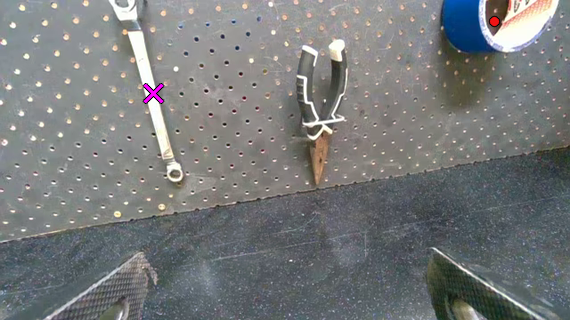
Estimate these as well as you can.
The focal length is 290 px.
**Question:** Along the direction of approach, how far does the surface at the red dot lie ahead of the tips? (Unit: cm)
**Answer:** 30.6

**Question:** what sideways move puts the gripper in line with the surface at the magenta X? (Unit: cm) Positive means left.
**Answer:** 14.1

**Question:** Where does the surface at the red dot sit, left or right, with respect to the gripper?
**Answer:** right

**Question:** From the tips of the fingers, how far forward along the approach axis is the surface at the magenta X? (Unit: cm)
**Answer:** 21.2

